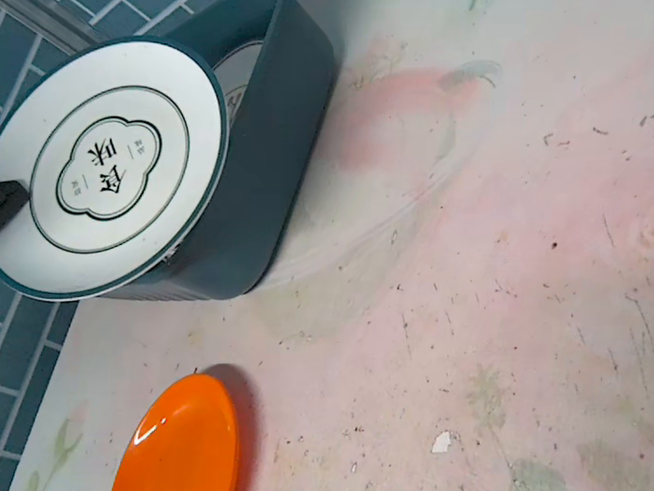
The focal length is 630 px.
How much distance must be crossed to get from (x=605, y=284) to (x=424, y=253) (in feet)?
0.393

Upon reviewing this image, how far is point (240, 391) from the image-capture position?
0.451 meters

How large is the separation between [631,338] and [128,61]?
1.190 feet

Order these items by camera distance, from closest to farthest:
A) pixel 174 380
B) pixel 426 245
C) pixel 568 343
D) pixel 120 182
pixel 568 343
pixel 426 245
pixel 120 182
pixel 174 380

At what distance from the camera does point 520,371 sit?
0.286m

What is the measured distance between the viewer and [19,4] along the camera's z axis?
32.72 inches

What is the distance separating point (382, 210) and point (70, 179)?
0.200 metres

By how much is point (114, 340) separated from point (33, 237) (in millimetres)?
250

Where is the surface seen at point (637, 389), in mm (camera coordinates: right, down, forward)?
(127, 55, 239)

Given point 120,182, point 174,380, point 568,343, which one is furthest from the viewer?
point 174,380

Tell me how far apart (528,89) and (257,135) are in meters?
0.189

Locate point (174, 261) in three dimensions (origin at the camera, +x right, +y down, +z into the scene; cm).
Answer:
(-9.5, 1.4, 43.4)

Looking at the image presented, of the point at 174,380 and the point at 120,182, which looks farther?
the point at 174,380

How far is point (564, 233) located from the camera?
0.301 metres

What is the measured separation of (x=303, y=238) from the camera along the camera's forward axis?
474 mm

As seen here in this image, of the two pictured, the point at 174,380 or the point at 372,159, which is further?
the point at 174,380

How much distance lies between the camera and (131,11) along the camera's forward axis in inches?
32.33

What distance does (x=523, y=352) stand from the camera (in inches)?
11.34

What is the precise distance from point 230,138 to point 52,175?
11.4cm

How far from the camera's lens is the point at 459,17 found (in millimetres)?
446

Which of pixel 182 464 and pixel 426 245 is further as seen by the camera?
pixel 182 464

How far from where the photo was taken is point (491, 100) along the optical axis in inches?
15.12

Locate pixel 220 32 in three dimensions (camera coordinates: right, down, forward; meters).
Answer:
(-0.090, -0.175, 0.620)
